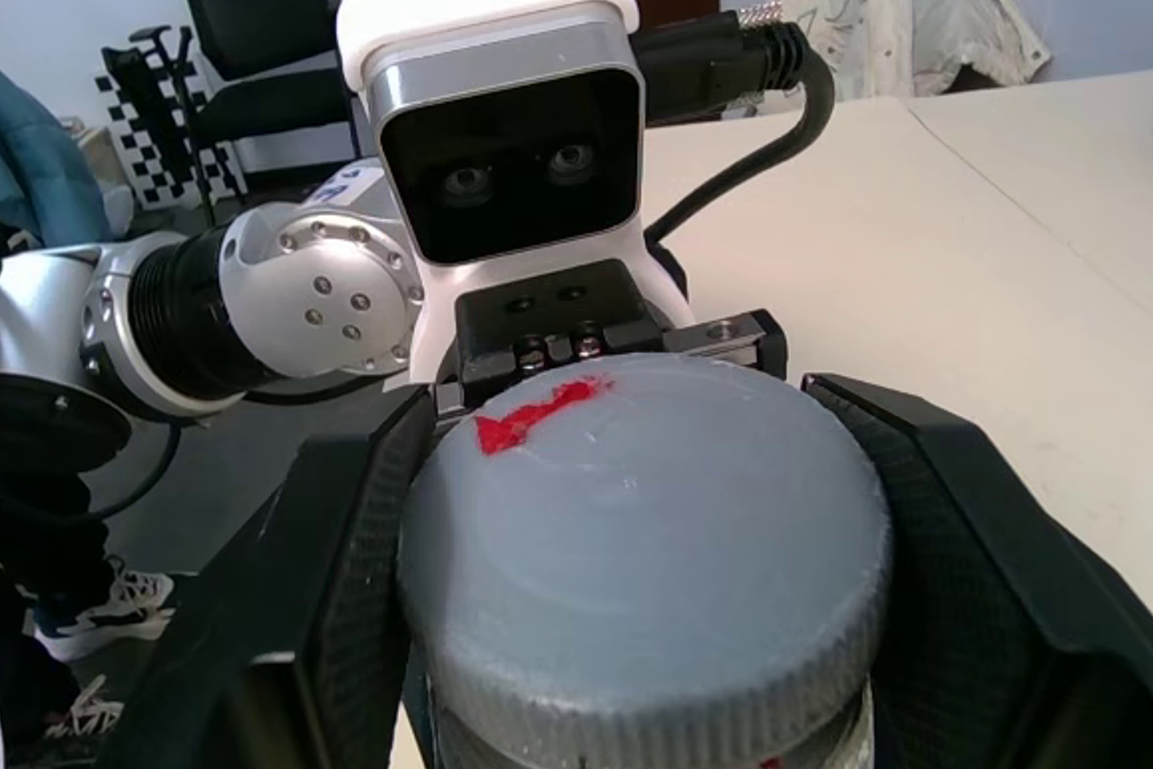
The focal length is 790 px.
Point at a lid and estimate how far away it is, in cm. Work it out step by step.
Pixel: (636, 544)
Opposite edges: (401, 583), (889, 583)
Size in the image = 889 − 401 = 488 px
Real size ≈ 4.4 cm
Distance from the camera = focal length × real size ÷ size in the image = 790 × 4.4 ÷ 488 = 7.1 cm
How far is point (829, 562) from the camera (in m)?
0.068
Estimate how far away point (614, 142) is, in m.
0.136
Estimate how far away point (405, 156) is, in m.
0.132
